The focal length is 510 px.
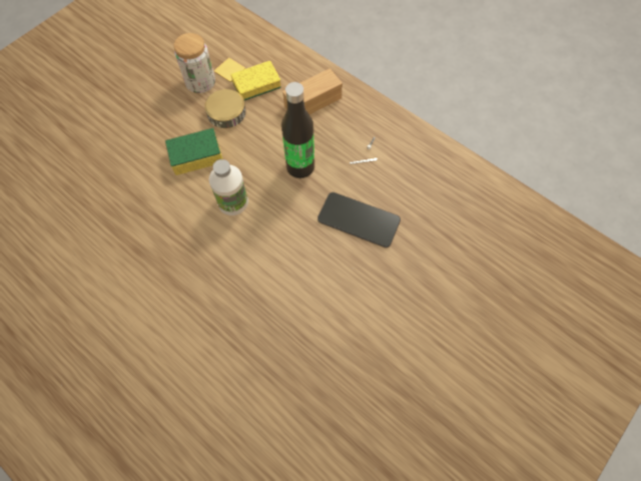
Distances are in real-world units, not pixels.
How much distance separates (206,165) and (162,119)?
0.547 ft

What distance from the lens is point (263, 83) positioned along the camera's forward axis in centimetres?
111.5

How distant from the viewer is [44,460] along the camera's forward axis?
821mm

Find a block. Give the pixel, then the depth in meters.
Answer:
[319, 91], 1.080 meters

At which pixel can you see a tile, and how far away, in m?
[228,69], 1.165 m

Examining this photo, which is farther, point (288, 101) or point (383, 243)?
point (383, 243)

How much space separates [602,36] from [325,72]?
173.6 centimetres

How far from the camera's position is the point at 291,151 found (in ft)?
3.160

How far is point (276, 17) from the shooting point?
2.283 m

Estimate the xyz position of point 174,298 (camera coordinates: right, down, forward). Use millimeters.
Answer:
(-269, 106, 937)

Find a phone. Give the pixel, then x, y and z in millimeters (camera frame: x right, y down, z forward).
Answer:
[359,219], at (75, -40, 994)

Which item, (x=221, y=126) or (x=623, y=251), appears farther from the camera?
(x=221, y=126)

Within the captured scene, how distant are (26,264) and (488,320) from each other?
86.9cm

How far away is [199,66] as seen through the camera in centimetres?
106.9

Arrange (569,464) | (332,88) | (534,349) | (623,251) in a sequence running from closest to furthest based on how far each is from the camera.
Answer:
(569,464) < (534,349) < (623,251) < (332,88)

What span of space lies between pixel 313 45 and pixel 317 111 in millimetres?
1228

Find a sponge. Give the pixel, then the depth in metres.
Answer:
[193, 151], 1.029 metres

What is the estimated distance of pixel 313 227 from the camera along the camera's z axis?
3.268ft

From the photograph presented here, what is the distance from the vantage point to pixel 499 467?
0.812 m

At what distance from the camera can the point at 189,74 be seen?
108.4 cm

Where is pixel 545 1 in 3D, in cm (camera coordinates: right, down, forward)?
(102.4, -108.7, 231.3)
